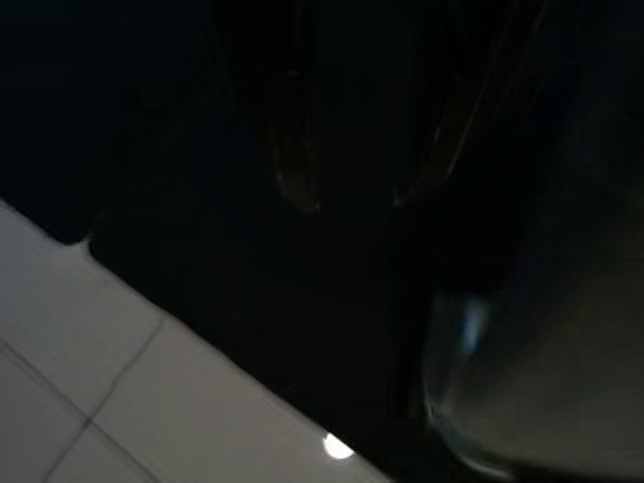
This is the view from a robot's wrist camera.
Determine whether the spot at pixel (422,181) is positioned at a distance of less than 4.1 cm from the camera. No
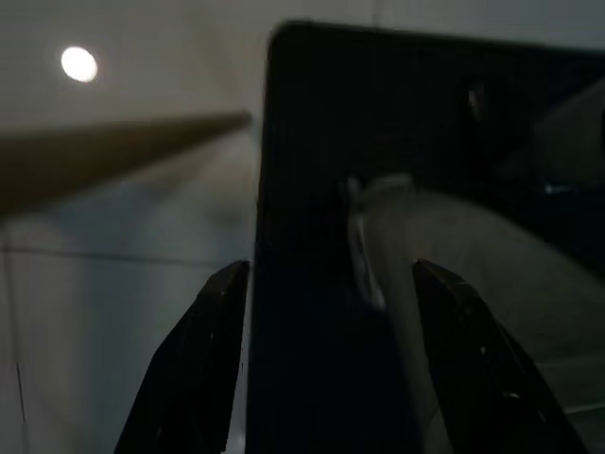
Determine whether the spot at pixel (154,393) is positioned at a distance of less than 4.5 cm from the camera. No
